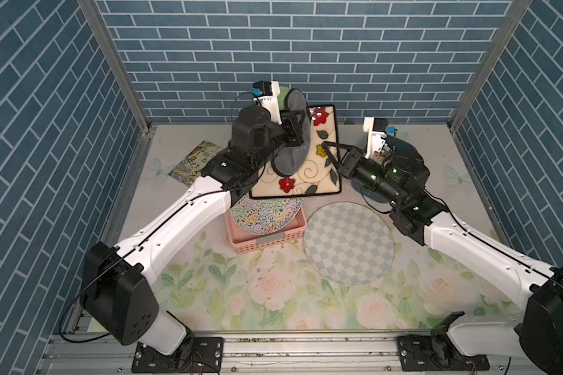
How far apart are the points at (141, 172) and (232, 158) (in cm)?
64.1
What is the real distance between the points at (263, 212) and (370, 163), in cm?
40.4
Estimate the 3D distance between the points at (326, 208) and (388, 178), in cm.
40.1
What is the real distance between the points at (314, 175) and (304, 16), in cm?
49.7
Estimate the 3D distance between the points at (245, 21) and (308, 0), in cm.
19.4
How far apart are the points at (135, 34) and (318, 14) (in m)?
0.55
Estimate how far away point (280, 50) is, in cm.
103.2
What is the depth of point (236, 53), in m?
1.05
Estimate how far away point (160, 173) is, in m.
1.09
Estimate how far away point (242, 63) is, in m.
1.07
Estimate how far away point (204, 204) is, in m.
0.51
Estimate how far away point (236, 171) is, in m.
0.56
